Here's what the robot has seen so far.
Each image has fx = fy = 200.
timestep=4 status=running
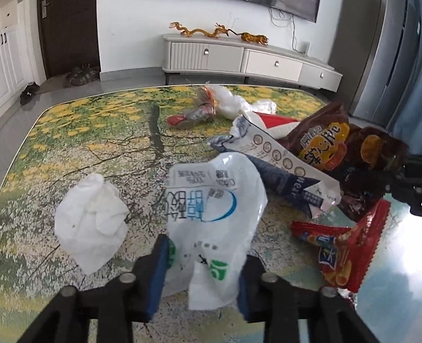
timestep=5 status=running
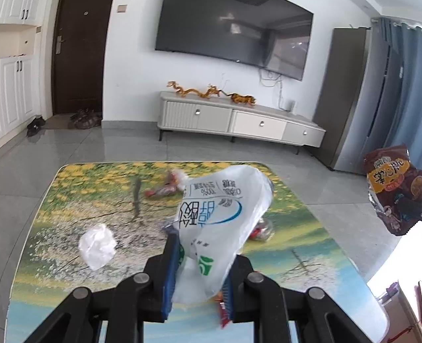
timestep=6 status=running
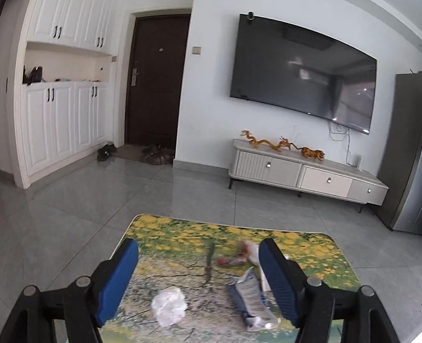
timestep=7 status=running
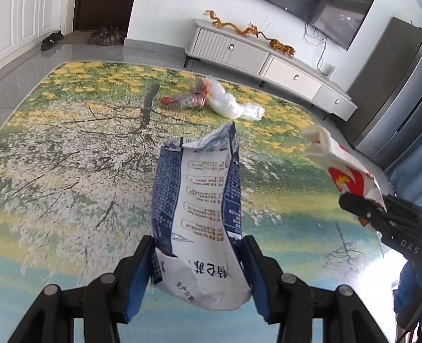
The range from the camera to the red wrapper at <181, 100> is 10 inches.
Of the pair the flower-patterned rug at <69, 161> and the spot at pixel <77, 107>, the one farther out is the spot at pixel <77, 107>.
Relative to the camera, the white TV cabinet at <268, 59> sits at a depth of 58 inches.
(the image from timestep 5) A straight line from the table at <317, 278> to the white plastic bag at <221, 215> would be 12 inches long.
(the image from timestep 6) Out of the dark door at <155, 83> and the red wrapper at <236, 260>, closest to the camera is the red wrapper.
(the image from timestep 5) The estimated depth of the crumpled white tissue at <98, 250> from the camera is 9 inches.
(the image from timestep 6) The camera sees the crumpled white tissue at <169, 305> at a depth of 10 inches.
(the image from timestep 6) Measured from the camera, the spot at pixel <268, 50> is 64 inches away.
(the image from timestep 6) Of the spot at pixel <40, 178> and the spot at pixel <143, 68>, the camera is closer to the spot at pixel <40, 178>.
